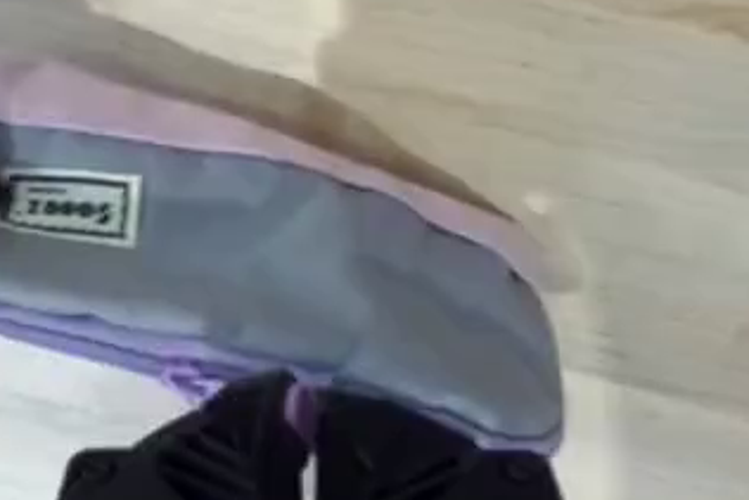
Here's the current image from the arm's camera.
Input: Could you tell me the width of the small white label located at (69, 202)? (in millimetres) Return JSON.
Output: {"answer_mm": 20}
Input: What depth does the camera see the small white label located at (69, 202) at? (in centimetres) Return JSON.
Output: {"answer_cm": 24.9}
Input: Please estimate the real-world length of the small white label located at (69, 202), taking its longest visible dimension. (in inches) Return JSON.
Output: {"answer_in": 1.4}
